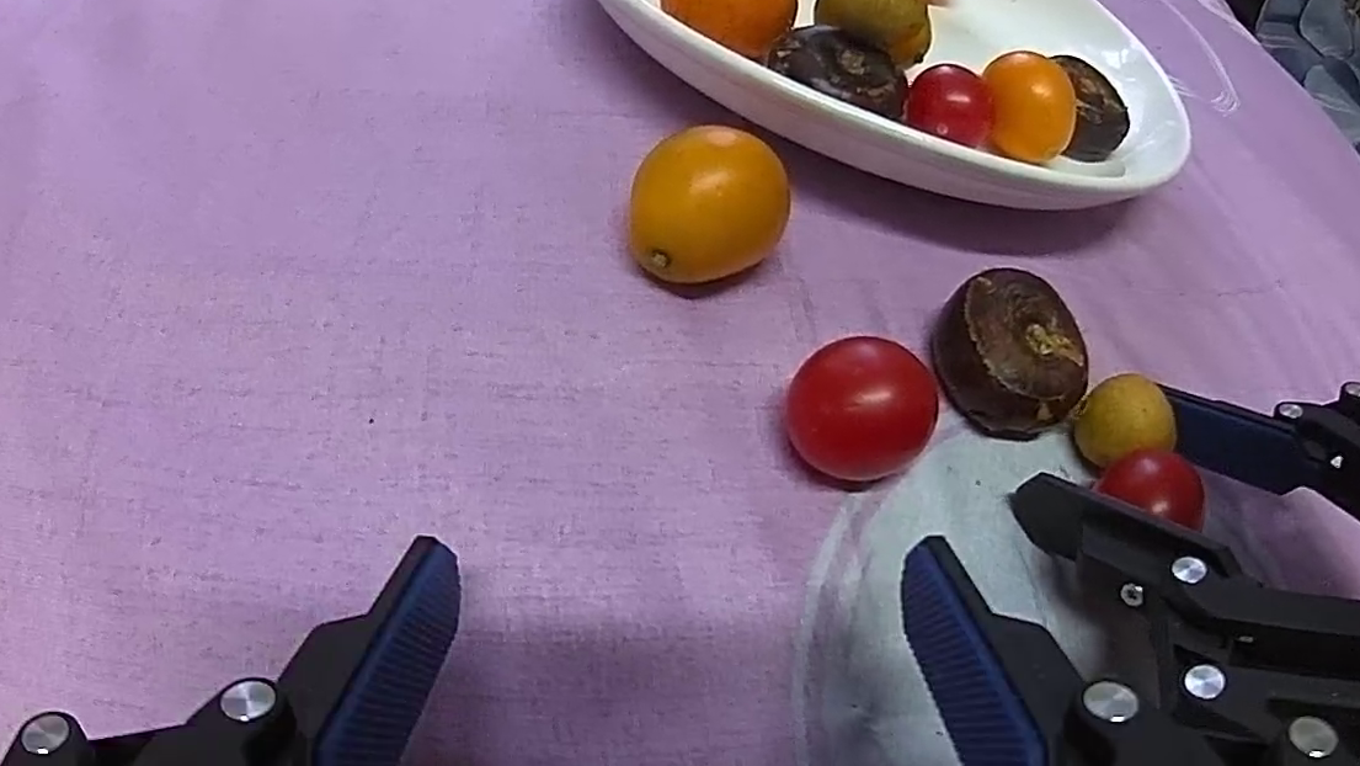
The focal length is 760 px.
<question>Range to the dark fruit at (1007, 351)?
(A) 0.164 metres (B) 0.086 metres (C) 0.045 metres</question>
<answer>A</answer>
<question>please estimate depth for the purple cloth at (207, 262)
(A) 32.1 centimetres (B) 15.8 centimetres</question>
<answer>B</answer>
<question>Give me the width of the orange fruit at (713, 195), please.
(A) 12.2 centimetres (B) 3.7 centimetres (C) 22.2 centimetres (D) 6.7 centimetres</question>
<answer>B</answer>
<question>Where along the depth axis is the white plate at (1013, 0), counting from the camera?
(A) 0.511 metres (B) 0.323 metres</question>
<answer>B</answer>
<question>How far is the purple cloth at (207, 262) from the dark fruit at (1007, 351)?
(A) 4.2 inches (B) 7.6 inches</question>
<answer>B</answer>
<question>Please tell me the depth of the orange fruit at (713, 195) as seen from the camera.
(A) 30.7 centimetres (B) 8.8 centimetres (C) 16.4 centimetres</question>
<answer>C</answer>
